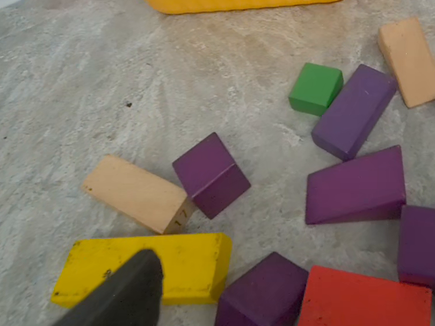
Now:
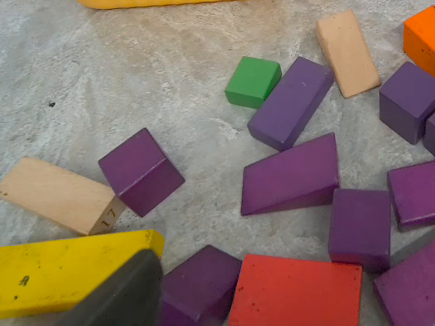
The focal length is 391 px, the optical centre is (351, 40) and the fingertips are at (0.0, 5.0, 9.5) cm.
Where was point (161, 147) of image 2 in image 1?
[229, 150]
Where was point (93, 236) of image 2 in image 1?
[167, 236]
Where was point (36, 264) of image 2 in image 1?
[117, 259]
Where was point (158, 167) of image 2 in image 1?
[227, 171]
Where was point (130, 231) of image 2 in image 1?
[201, 232]
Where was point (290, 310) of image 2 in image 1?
out of view
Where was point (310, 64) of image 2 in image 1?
[372, 72]
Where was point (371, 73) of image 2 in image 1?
out of view
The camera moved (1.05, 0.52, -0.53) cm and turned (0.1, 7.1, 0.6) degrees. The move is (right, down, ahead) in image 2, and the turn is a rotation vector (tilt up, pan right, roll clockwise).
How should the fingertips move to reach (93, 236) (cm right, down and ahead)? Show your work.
In image 1: (167, 236)
Lens distortion: small, but non-square pixels can throw off triangulation
Depth: about 20.8 cm
Right of the camera: about -13.8 cm
Down from the camera: about 9.8 cm
Offset = (right, down, depth) - fingertips = (-13.8, 9.8, 20.8) - (0.0, 5.0, 9.5) = (-13.8, 4.8, 11.3) cm
Is that point where the fingertips would close? no
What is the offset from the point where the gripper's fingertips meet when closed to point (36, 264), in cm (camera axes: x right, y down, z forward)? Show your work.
In image 1: (117, 259)
Lens distortion: small, but non-square pixels can throw off triangulation
Depth: about 20.1 cm
Right of the camera: about -16.3 cm
Down from the camera: about 10.8 cm
Offset = (right, down, depth) - fingertips = (-16.3, 10.8, 20.1) - (0.0, 5.0, 9.5) = (-16.3, 5.8, 10.6) cm
Is that point where the fingertips would close? no
